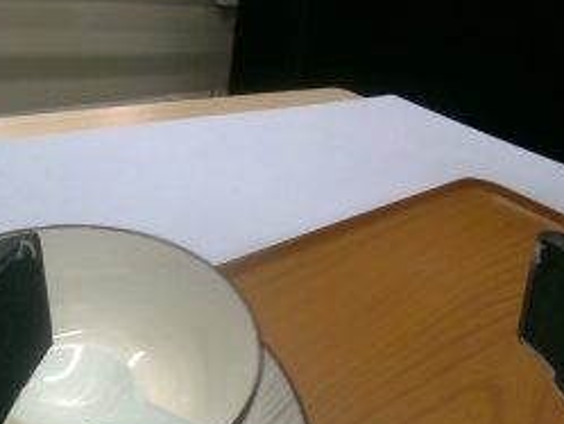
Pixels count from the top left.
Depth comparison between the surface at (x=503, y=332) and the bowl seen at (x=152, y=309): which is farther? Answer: I'd go with the surface at (x=503, y=332).
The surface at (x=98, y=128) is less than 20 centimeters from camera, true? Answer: nope
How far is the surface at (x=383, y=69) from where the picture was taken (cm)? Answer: 151.7 centimeters.
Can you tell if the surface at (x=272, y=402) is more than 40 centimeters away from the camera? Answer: nope
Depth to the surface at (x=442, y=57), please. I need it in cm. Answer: 139.3 centimeters.
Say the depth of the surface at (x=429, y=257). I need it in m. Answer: Close to 0.372 meters.
